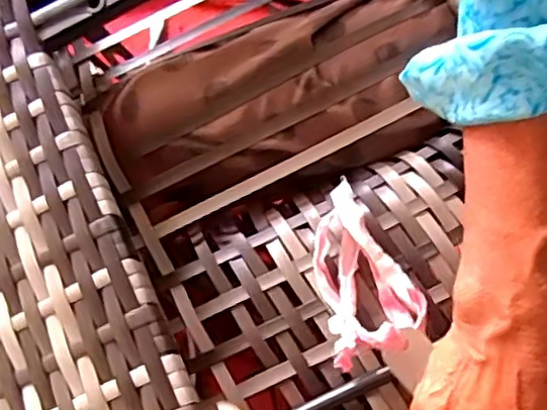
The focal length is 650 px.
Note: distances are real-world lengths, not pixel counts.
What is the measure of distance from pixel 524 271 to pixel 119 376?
215 millimetres

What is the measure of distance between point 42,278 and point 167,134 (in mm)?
115

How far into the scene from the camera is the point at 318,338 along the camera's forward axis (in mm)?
391

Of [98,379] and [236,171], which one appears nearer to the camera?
[98,379]

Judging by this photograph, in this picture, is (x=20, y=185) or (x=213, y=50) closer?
(x=20, y=185)

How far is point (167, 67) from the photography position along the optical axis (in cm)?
41.3

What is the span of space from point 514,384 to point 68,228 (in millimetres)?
251

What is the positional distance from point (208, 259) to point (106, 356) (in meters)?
0.092

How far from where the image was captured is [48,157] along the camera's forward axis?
0.379 metres

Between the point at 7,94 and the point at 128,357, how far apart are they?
176 mm

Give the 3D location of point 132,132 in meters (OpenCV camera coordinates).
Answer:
(-0.091, -0.047, 0.421)

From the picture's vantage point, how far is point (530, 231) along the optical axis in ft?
1.014

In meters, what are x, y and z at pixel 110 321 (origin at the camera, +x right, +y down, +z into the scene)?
(-0.088, 0.063, 0.355)

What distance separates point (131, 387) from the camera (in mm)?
347

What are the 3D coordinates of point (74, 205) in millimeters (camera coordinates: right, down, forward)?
(-113, 0, 371)

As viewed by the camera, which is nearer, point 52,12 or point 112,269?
point 112,269

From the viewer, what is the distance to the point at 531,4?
0.953 feet

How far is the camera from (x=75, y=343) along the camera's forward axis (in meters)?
0.358

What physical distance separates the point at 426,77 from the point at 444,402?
167mm

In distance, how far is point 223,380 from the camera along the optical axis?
0.401 meters

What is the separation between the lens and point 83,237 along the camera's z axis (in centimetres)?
36.7
